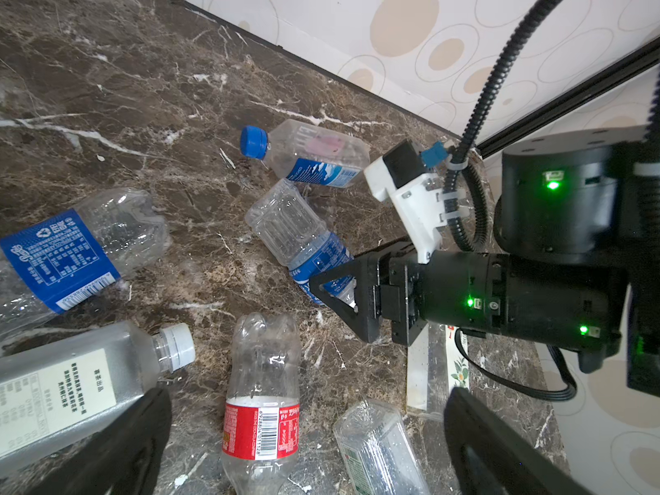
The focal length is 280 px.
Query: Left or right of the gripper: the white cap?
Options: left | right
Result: left
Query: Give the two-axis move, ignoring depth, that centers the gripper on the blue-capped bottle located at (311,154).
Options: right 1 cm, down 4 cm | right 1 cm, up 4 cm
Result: right 1 cm, up 4 cm
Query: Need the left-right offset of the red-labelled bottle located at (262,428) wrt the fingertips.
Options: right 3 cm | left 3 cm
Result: left 3 cm
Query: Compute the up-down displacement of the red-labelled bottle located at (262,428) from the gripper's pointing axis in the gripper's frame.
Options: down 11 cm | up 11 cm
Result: down 11 cm
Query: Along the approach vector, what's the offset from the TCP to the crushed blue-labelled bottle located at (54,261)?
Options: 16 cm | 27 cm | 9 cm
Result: 9 cm
